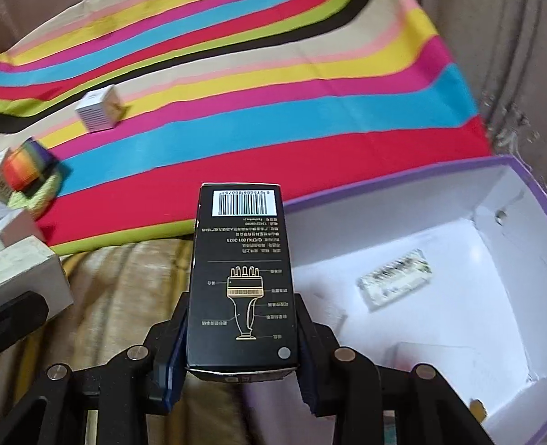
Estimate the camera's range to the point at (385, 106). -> 26.7 cm
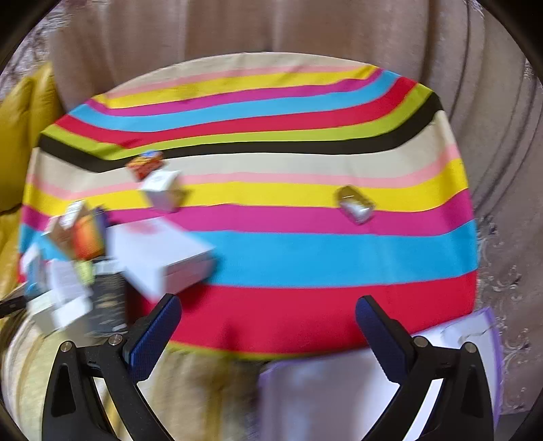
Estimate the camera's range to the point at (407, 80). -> 25.7 cm
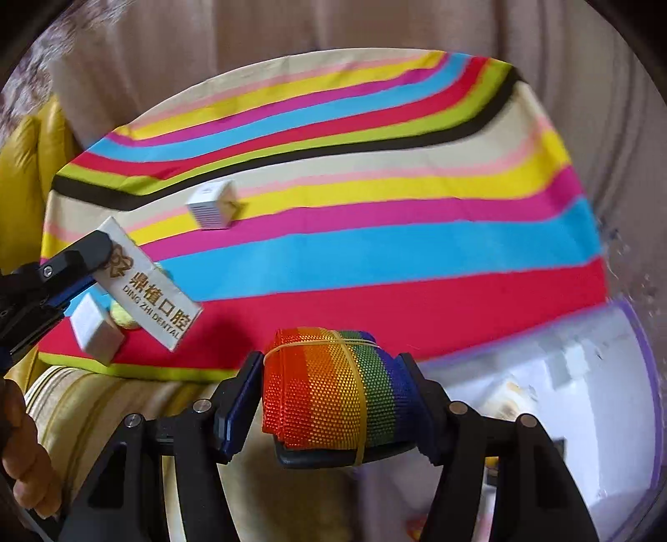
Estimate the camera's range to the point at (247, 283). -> 21.5 cm
